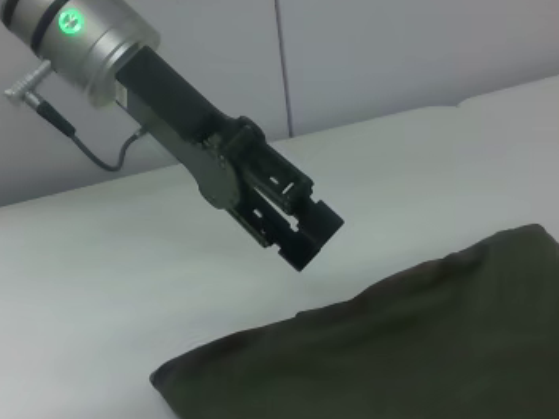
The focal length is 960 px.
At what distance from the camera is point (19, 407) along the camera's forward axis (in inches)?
21.04

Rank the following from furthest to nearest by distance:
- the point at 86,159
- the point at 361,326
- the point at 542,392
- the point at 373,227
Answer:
the point at 86,159 > the point at 373,227 > the point at 361,326 > the point at 542,392

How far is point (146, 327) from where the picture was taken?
604 millimetres

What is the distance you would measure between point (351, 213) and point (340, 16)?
0.871ft

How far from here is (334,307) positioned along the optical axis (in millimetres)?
586

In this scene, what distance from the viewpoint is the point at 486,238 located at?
648 millimetres

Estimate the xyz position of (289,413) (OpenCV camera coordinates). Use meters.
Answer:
(0.005, 0.103, 0.487)

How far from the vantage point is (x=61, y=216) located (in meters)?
0.812

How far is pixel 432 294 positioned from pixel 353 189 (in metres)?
0.205

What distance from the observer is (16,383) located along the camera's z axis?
1.834 ft

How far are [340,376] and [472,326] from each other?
85 mm

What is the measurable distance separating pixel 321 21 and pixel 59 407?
0.508 m

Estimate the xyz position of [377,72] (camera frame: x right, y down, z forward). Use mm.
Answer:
(95, -134, 953)

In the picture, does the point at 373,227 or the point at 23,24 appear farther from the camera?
the point at 373,227

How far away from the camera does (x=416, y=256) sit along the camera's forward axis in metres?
0.646

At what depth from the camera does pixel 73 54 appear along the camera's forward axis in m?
0.517

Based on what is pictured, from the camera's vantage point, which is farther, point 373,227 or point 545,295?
point 373,227

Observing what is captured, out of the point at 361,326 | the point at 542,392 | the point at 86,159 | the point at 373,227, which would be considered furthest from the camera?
the point at 86,159

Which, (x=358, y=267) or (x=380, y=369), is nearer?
(x=380, y=369)

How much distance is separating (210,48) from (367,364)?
1.478ft

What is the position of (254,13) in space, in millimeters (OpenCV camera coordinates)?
(-23, -181, 892)

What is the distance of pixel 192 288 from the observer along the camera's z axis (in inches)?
25.45

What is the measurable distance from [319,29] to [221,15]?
0.098 metres
